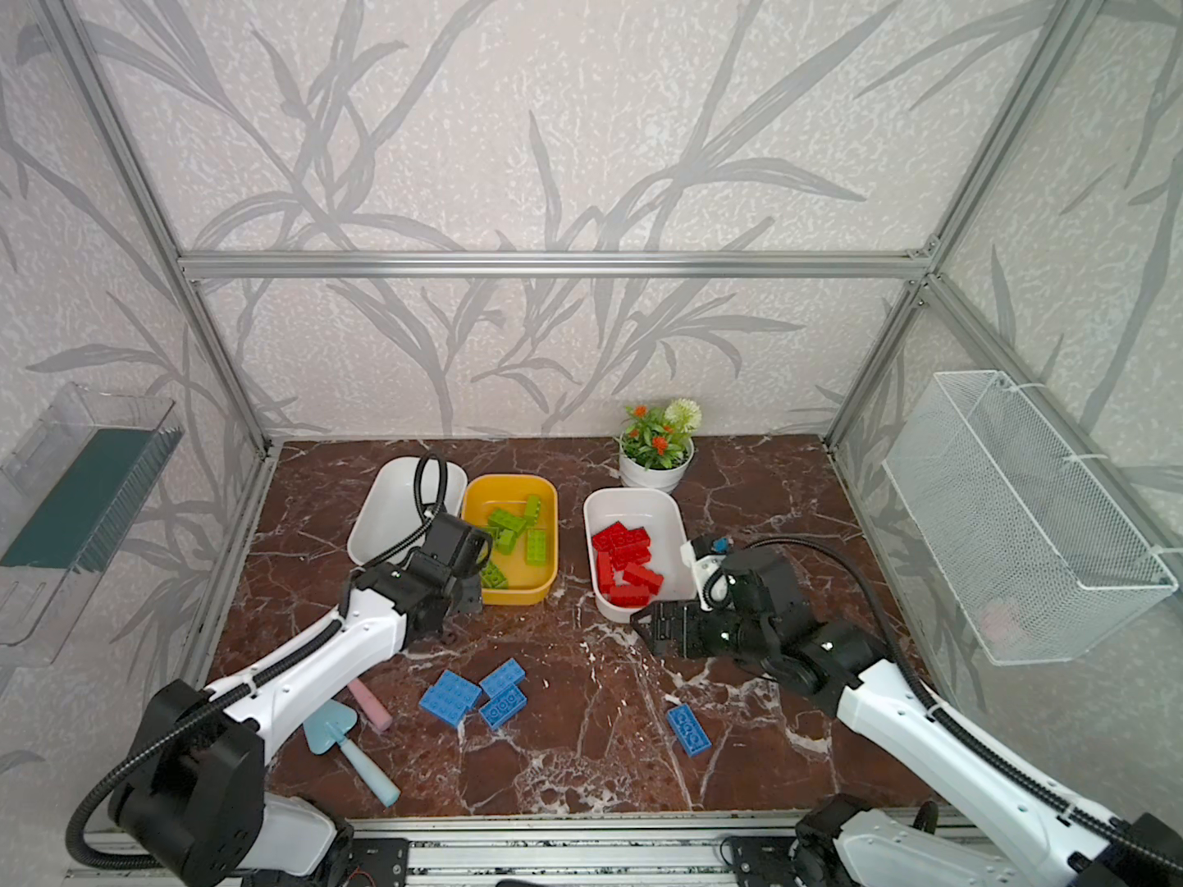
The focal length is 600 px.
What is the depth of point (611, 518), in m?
1.08
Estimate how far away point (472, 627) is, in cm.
97.1
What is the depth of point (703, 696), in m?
0.90
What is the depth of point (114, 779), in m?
0.40
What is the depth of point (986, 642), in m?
0.73
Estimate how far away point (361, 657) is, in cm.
54.7
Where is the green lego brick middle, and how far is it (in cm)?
(537, 553), 103.3 cm
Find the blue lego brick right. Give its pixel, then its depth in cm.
(691, 734), 84.3 cm
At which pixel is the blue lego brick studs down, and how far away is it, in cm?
(504, 705), 87.0 cm
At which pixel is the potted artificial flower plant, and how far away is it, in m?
(655, 447), 1.017 m
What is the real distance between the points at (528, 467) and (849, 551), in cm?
59.9
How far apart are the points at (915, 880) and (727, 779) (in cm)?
28.5
